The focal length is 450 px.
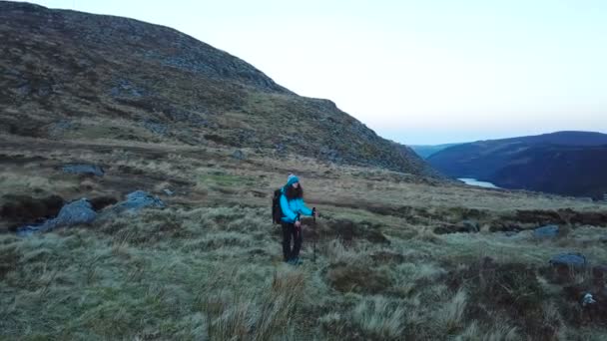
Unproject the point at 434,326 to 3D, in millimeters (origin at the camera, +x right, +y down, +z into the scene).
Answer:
(2036, 2423, 6949)

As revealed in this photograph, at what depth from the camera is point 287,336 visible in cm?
600

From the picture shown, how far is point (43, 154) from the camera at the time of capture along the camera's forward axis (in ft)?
110

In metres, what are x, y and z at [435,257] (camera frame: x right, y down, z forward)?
(3.71, 2.45, 12.57)

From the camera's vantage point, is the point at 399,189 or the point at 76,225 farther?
the point at 399,189

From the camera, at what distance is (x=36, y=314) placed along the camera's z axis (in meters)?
6.16

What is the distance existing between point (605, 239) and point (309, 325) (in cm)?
1881

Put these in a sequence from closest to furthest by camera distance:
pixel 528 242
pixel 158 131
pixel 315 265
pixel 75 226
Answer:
pixel 315 265 → pixel 75 226 → pixel 528 242 → pixel 158 131

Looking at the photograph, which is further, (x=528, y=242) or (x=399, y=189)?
(x=399, y=189)

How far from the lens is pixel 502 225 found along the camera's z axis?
87.0 ft

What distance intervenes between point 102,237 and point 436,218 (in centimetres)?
2057

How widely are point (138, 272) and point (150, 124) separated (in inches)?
2297

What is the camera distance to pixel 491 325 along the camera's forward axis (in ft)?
23.1

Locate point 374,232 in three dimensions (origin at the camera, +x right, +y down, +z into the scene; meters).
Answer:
(2.53, 2.21, 15.90)

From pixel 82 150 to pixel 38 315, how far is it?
117 feet

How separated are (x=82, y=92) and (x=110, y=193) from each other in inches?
2117

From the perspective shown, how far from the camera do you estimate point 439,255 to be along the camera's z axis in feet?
43.2

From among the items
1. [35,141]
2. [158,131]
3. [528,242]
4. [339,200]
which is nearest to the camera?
[528,242]

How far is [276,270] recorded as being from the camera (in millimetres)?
8547

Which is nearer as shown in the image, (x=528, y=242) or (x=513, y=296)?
(x=513, y=296)

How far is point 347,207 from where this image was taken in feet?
86.2

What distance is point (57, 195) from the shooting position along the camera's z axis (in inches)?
765

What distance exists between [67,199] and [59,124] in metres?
37.0
